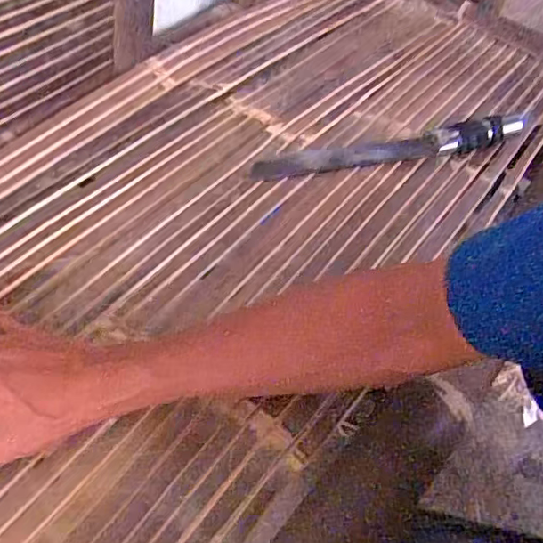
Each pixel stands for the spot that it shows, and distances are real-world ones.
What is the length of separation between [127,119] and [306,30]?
33.8 cm

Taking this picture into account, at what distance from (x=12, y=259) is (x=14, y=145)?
0.492 feet

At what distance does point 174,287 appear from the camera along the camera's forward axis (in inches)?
20.63

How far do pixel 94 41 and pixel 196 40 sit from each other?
6.42 inches

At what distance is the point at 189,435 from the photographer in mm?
427

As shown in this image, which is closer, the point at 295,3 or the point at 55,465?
the point at 55,465

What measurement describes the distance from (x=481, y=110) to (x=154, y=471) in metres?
0.610

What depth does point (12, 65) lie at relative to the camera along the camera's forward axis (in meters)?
0.583

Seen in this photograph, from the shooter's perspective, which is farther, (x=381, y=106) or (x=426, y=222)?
(x=381, y=106)

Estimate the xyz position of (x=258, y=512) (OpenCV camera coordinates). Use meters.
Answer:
(-0.009, 0.169, 0.401)

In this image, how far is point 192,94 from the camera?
0.715 meters

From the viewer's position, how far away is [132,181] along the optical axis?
60.5cm

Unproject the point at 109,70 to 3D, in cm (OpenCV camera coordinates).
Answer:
(-19.3, -23.9, 68.0)

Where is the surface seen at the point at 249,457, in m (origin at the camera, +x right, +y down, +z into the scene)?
(-0.016, 0.136, 0.419)

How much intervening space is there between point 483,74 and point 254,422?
63.2cm

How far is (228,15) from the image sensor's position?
0.820 metres

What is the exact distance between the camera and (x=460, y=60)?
83.3cm

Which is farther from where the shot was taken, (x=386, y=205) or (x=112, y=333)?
(x=386, y=205)

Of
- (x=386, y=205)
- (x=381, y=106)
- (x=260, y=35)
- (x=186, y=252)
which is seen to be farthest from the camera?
(x=260, y=35)

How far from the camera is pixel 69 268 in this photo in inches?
20.67

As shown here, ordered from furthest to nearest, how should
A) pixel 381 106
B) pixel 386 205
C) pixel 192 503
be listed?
pixel 381 106 → pixel 386 205 → pixel 192 503

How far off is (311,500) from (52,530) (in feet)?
0.593

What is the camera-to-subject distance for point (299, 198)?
60.3cm
